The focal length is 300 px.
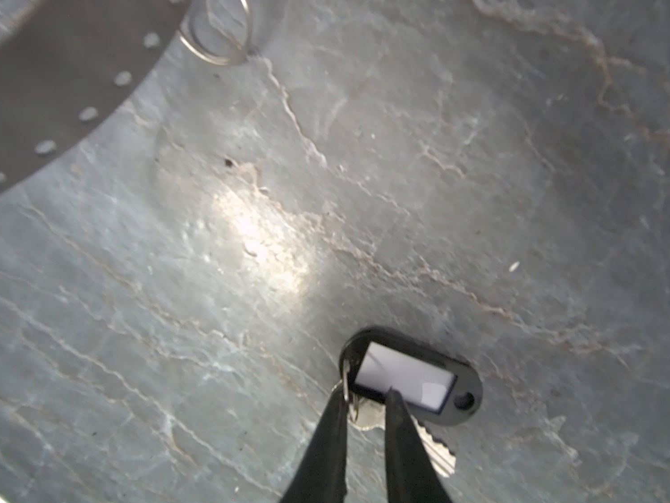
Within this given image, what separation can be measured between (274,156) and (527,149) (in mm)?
71

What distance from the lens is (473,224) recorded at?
84mm

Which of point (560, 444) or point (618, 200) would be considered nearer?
point (618, 200)

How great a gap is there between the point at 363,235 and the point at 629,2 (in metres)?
0.086

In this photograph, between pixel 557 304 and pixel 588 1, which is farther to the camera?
pixel 557 304

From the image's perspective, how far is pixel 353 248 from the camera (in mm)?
92

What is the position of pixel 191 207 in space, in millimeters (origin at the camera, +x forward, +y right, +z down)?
(97, -43, -13)

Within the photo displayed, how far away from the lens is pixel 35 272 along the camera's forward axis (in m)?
0.112

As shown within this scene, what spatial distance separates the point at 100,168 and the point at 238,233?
45 mm

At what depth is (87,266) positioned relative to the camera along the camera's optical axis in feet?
0.356

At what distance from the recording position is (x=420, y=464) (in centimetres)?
6.5

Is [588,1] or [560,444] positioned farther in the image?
[560,444]

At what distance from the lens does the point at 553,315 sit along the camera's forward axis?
8.8 centimetres

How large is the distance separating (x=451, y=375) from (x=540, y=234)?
50 millimetres

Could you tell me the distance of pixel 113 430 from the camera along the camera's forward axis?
0.416 feet

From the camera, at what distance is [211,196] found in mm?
95

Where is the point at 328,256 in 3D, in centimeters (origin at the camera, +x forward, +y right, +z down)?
(9.4, -0.2, 0.1)

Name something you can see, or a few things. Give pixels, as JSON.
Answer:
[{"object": "keyring", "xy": [411, 377]}]
